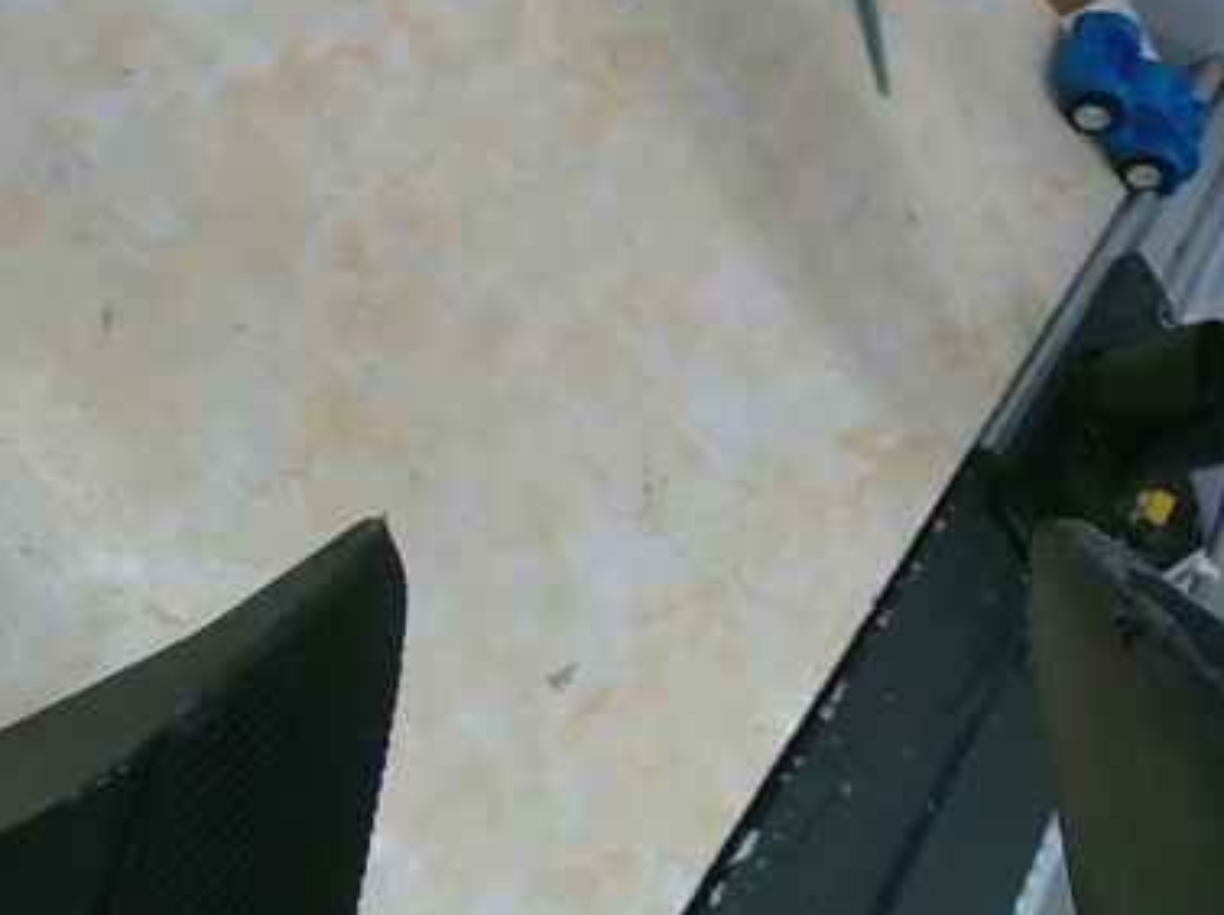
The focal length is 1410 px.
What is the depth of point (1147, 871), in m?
0.108
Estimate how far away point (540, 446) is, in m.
0.414
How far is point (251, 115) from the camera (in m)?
0.371
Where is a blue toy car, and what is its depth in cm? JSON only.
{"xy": [1128, 102], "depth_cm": 68.4}
